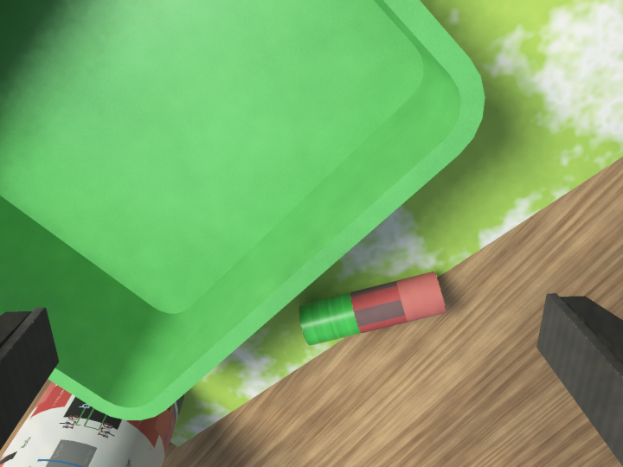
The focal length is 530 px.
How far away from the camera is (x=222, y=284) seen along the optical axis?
0.253 meters

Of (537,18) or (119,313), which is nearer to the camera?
(537,18)

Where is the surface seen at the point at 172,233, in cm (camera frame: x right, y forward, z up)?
(-6.7, 25.5, 0.0)

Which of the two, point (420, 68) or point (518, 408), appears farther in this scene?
point (518, 408)

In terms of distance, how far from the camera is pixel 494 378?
0.295 m

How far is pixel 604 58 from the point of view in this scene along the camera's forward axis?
218mm

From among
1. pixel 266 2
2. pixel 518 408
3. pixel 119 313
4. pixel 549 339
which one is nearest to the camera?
pixel 549 339

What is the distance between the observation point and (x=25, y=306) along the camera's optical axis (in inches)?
8.54

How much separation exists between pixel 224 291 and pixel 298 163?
6.8 cm

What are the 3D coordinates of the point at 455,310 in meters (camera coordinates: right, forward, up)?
(0.075, 0.275, -0.040)

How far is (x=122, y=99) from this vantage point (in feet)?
0.744

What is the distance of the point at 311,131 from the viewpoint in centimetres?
23.1

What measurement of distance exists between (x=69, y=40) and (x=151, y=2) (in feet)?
0.127

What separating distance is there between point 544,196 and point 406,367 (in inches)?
4.62

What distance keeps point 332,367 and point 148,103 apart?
0.555 feet

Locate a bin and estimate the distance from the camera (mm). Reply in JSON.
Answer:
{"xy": [205, 168], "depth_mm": 240}

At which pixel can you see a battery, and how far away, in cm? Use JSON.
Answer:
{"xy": [372, 309], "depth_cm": 25.3}

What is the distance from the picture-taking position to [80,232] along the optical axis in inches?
10.08

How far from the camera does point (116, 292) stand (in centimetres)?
26.2
